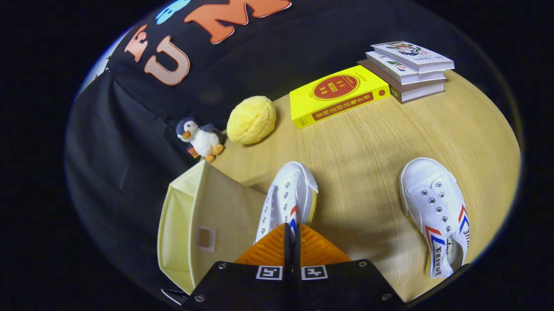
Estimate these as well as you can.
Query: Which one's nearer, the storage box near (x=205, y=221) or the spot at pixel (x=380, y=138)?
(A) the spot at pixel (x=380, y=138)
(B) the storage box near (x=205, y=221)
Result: B
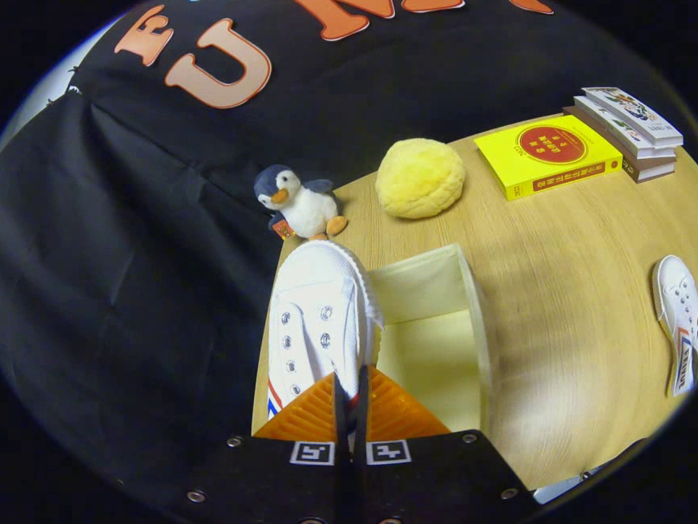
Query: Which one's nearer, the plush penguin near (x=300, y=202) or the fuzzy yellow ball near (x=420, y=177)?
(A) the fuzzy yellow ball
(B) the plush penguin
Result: A
